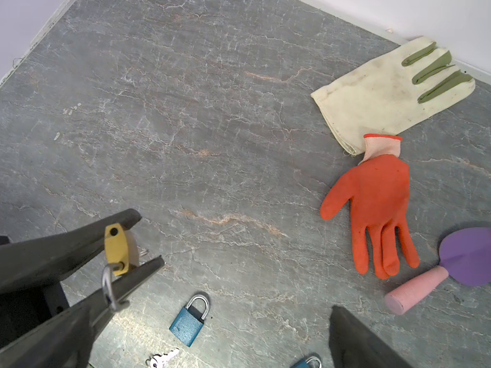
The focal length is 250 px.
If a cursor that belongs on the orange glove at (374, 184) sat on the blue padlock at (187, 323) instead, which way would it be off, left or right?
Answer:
left
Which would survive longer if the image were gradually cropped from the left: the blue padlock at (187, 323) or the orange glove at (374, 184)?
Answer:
the orange glove
